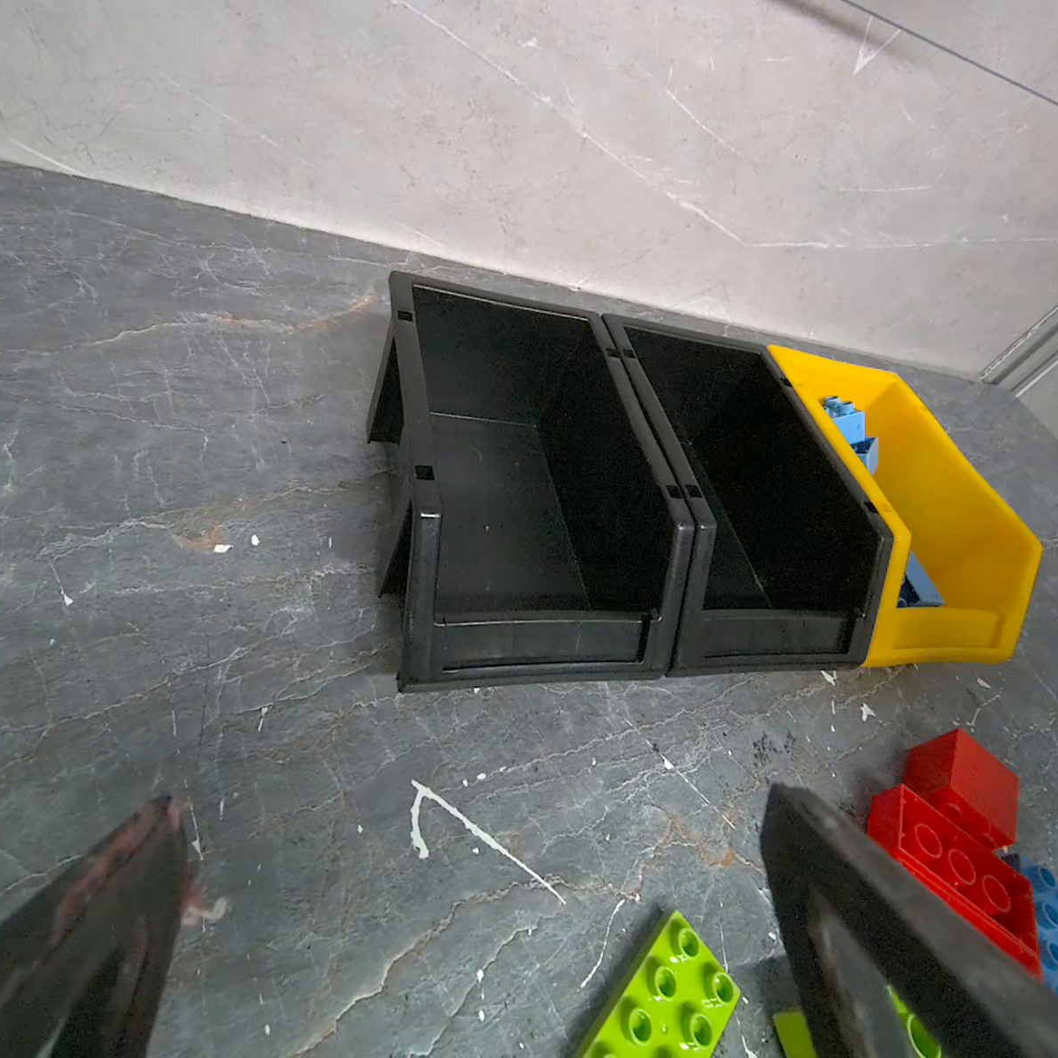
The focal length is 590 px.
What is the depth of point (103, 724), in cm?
21.0
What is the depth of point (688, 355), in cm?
35.6
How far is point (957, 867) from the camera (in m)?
0.27
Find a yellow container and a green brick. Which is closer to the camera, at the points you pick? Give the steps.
Yellow container: at (950, 519), depth ~ 37.1 cm
Green brick: at (674, 1001), depth ~ 20.4 cm
Comparison: 20.4 < 37.1
Closer: green brick
